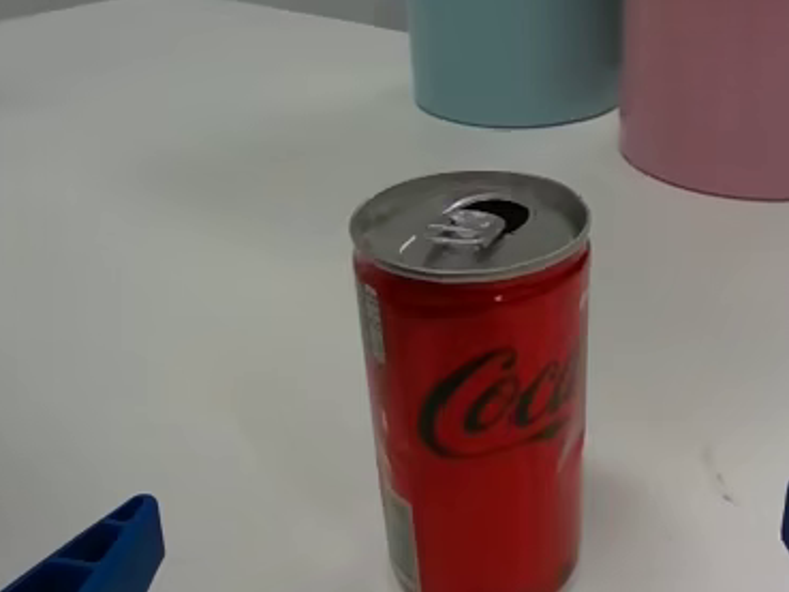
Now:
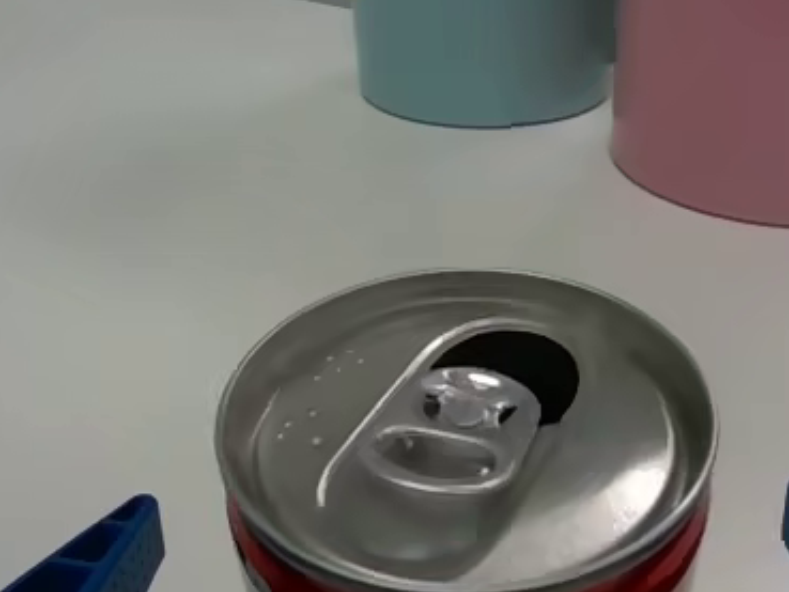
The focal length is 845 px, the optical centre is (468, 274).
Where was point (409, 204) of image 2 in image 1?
hidden
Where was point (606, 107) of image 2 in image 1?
[615, 112]
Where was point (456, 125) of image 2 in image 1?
[494, 126]
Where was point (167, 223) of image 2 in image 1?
[266, 201]
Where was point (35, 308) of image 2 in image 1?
[174, 260]
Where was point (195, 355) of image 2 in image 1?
[297, 289]
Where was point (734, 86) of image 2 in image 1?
[710, 87]
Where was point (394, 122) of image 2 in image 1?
[443, 125]
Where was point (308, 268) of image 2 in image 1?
hidden
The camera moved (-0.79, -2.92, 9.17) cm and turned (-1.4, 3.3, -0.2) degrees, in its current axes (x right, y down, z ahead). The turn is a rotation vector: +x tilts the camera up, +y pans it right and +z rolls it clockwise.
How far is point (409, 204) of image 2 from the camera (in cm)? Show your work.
Match in image 1: hidden, so can't triangulate
Estimated depth: about 36.6 cm
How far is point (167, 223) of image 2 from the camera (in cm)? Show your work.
Match in image 1: (266, 201)
Lens distortion: small
Without the rotation = (266, 201) rotated by (1.4, -3.3, 0.2) degrees = (214, 178)
Shift in x = 214 - 167 = 47 px
Pixels from centre = 214 - 468 = -254 px
Depth = (focal length * move right - pixels from centre * move ahead) / shift = (845 * (-0.79) - (-254) * 9.17) / 47 = (-667.55 - (-2329.18)) / 47 = 1661.63 / 47 = 35.4 cm
